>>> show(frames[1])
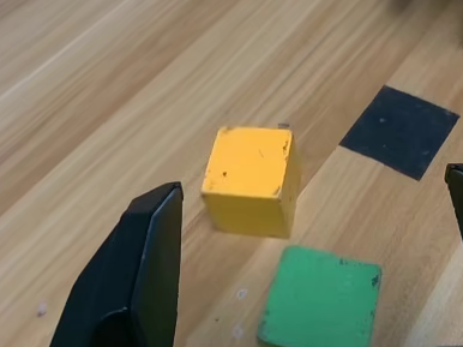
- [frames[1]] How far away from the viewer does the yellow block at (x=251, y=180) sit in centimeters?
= 21.2
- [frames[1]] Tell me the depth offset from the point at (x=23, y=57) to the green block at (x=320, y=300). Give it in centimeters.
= -17.1
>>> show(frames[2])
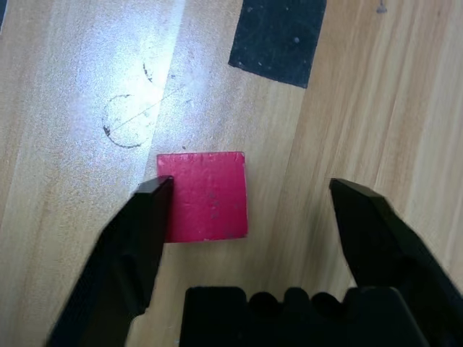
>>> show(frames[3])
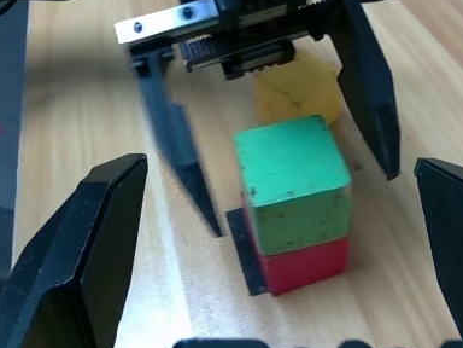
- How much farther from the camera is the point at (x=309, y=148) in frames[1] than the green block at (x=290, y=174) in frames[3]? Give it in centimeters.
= 7.0
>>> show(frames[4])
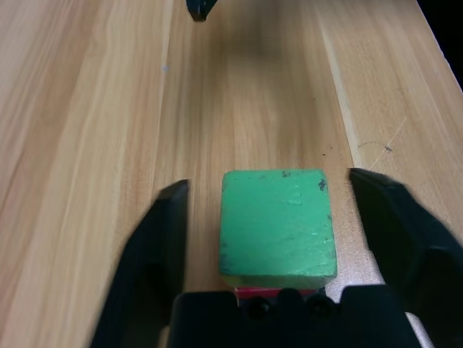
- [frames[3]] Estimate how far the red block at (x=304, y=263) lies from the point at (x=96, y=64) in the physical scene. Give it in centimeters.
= 24.3
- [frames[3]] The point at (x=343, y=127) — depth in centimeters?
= 30.0
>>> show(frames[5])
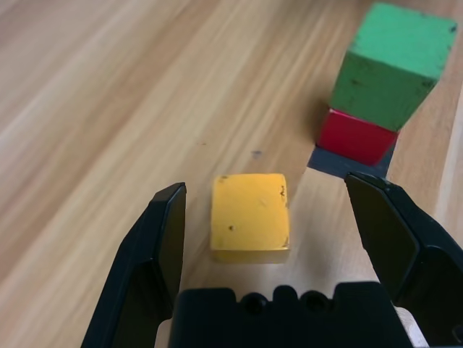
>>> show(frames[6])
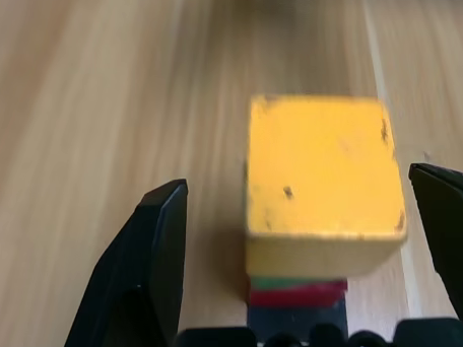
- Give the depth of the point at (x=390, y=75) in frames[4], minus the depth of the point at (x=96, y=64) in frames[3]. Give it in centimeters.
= -13.5
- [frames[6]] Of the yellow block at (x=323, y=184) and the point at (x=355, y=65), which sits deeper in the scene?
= point at (x=355, y=65)
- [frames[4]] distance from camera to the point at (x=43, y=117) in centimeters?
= 22.9
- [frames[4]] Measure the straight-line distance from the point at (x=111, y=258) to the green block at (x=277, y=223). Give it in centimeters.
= 11.7
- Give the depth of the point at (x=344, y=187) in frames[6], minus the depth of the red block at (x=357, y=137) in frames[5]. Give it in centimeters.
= -6.0
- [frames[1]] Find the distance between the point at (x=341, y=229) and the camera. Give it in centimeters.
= 23.0
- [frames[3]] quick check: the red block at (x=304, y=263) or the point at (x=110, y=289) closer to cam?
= point at (x=110, y=289)
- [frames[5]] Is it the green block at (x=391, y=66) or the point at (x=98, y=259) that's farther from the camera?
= point at (x=98, y=259)
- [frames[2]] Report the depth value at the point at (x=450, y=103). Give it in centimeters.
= 16.7
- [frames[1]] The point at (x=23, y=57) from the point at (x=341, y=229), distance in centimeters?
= 25.8
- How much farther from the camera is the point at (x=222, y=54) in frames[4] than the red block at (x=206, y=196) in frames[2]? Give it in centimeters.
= 11.9
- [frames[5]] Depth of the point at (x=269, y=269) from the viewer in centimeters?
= 16.3
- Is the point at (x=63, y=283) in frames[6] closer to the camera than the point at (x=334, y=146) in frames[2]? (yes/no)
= No
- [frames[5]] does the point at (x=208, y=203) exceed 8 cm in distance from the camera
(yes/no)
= Yes
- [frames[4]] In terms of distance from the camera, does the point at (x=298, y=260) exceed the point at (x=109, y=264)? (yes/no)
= No
